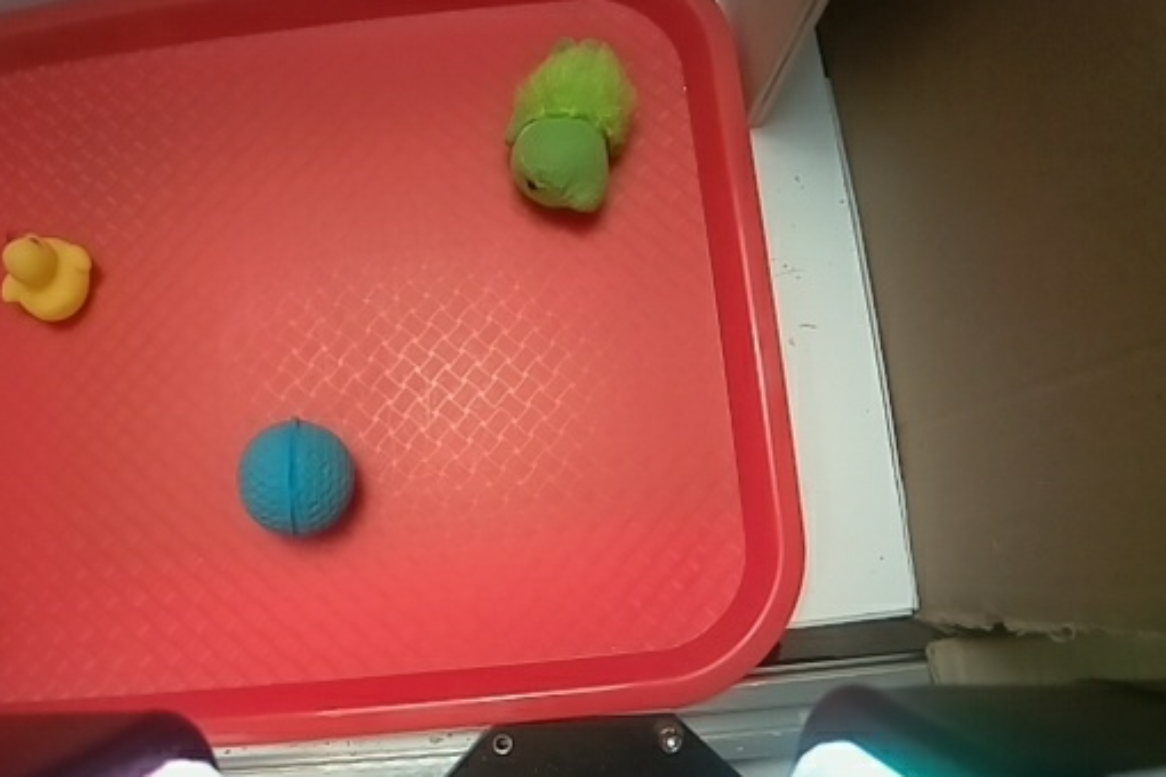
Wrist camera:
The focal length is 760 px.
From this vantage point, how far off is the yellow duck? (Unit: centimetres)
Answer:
29.0cm
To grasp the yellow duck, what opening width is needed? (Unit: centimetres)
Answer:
2.9cm
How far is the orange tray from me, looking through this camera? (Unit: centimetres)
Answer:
30.6cm
